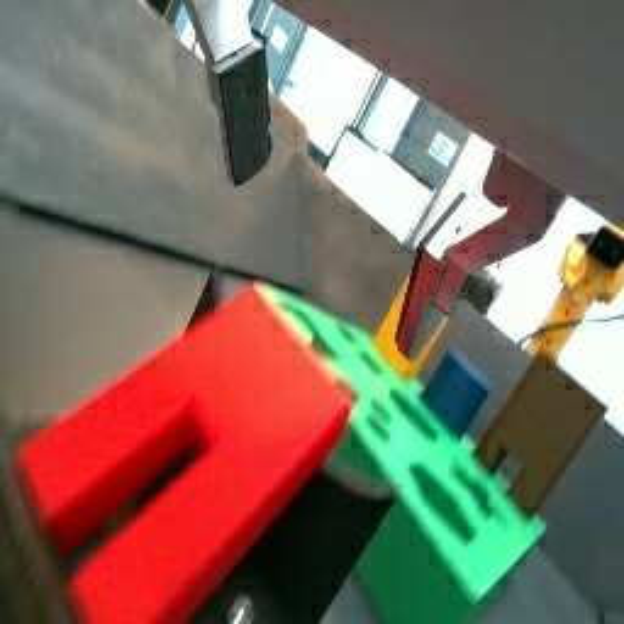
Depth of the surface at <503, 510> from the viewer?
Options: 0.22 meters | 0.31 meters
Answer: 0.31 meters
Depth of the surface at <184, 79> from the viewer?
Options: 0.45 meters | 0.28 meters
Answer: 0.45 meters
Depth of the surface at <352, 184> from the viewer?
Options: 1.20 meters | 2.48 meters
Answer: 2.48 meters
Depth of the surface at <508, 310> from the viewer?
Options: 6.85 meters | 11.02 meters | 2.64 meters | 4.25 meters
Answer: 2.64 meters
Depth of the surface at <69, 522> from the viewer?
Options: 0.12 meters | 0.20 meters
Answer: 0.12 meters
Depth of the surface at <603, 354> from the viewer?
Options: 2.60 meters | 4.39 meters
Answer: 2.60 meters
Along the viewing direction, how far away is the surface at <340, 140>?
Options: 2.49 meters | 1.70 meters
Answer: 2.49 meters
